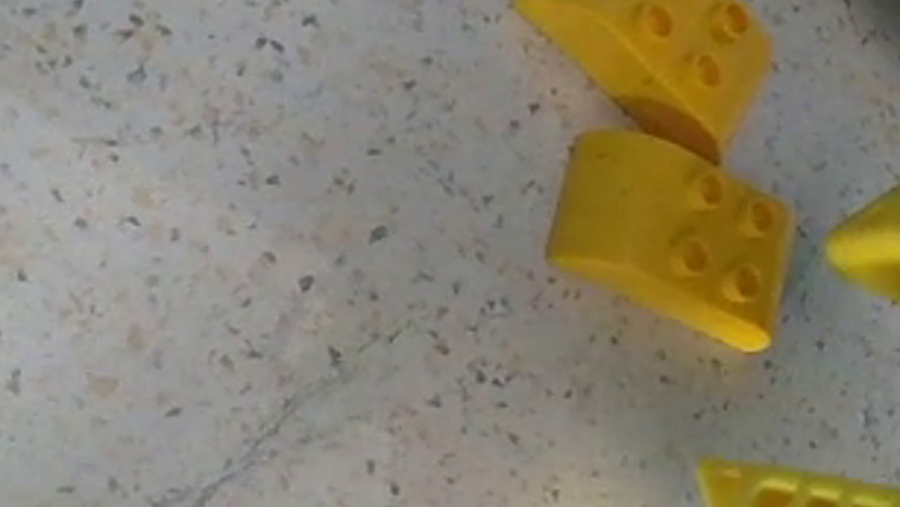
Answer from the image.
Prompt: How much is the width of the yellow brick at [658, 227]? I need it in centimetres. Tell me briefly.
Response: Around 3.4 cm, I'd say.

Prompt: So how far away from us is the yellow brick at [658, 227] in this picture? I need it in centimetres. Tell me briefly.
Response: The camera is 25.2 cm from the yellow brick at [658, 227].

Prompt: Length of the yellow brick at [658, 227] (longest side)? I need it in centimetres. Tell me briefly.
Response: Somewhere around 5.7 cm.

